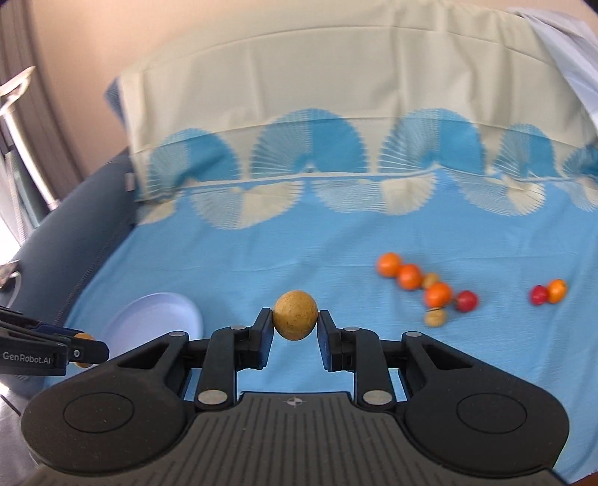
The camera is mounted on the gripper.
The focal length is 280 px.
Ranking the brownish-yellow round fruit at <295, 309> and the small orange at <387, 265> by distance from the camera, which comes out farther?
the small orange

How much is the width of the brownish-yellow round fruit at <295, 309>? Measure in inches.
0.8 inches

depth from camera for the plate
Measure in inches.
15.8 inches

